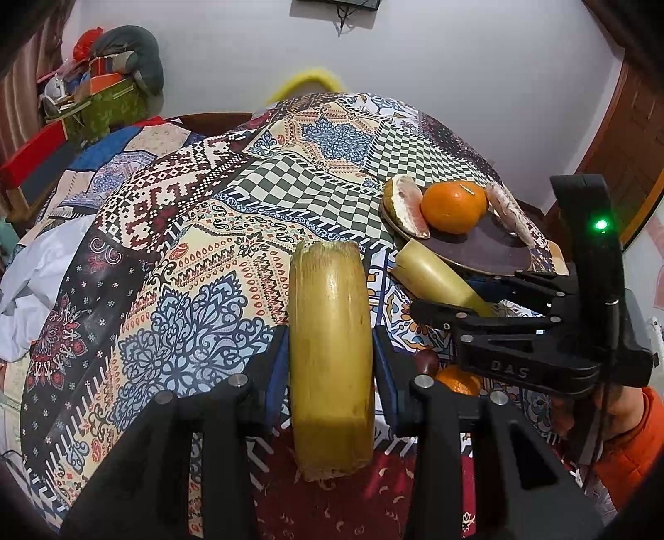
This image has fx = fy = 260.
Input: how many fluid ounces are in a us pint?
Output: 16 fluid ounces
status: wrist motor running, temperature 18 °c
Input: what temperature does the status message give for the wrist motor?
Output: the wrist motor is at 18 °c.
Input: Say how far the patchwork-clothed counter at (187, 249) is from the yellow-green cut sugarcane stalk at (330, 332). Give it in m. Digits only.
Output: 0.136
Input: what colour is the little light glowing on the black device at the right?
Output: the little light is green.
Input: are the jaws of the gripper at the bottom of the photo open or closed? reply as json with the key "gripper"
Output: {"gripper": "open"}
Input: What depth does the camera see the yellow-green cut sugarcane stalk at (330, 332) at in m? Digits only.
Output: 0.098
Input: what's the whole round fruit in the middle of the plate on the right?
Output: it's an orange.
